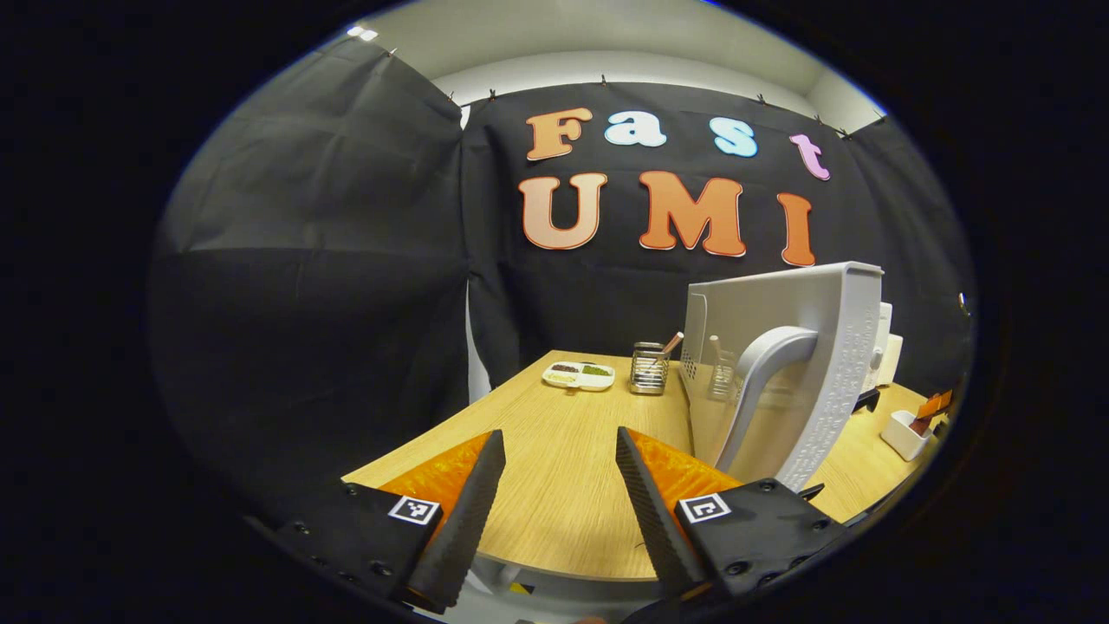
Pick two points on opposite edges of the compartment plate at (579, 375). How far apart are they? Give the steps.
Real size ≈ 17.1 cm
Endpoints: (544, 371), (614, 379)
Size in pixels = √((614 - 544)² + (379 - 371)²) = 70 px
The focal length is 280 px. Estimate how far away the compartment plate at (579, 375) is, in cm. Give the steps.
Distance = focal length · real size / size in pixels = 280 · 17.1 / 70 = 68.4 cm
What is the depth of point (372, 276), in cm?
61.3
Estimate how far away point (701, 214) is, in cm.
75.1
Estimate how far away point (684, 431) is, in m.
0.382
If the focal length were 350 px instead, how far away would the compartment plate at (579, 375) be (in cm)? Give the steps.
Distance = focal length · real size / size in pixels = 350 · 17.1 / 70 = 85.5 cm
